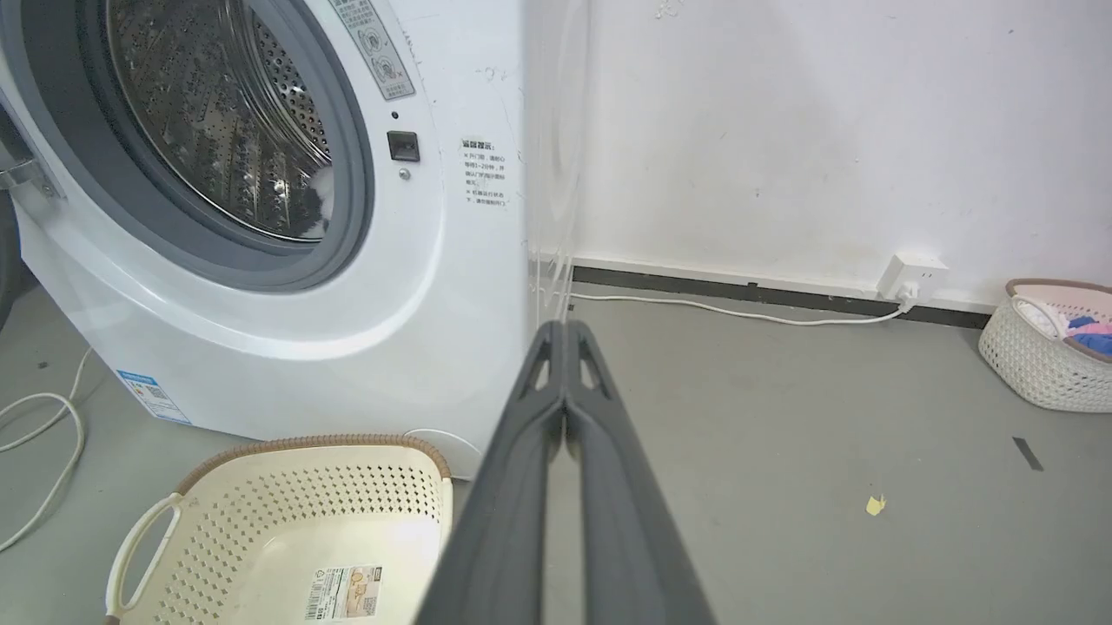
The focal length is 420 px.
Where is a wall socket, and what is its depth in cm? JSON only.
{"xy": [913, 267], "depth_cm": 81.7}
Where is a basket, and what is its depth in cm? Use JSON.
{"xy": [307, 532], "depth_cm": 54.6}
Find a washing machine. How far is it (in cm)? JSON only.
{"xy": [291, 163], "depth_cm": 62.2}
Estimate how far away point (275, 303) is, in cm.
45.8
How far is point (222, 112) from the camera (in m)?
0.537
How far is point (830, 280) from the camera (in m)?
0.893
